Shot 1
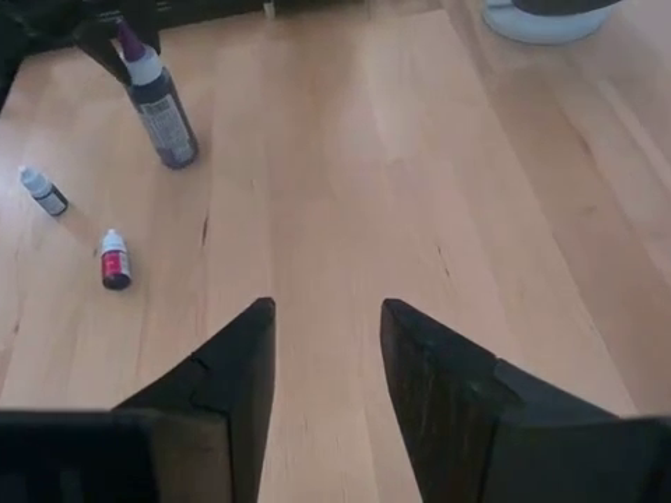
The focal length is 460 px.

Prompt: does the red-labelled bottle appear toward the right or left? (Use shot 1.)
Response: Left

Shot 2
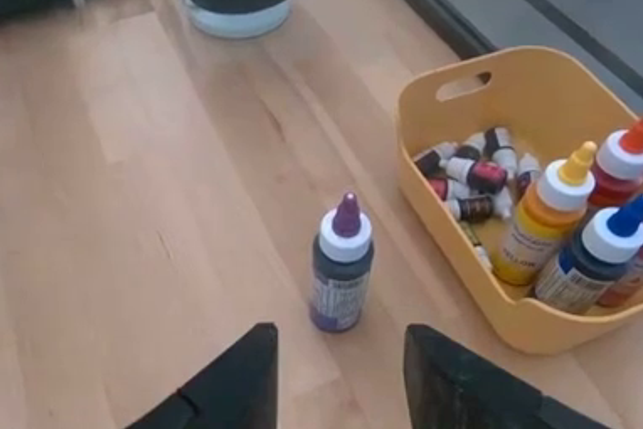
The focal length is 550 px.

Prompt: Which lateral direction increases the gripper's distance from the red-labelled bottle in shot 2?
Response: Left

